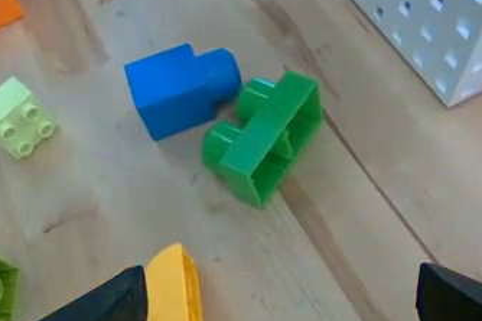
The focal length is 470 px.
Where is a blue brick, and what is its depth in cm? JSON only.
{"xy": [182, 83], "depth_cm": 24.6}
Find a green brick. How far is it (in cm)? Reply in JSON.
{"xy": [253, 152], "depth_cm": 22.3}
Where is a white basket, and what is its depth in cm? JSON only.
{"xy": [476, 13], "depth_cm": 20.0}
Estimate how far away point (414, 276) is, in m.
0.223
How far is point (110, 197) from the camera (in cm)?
26.0
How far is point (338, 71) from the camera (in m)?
0.275
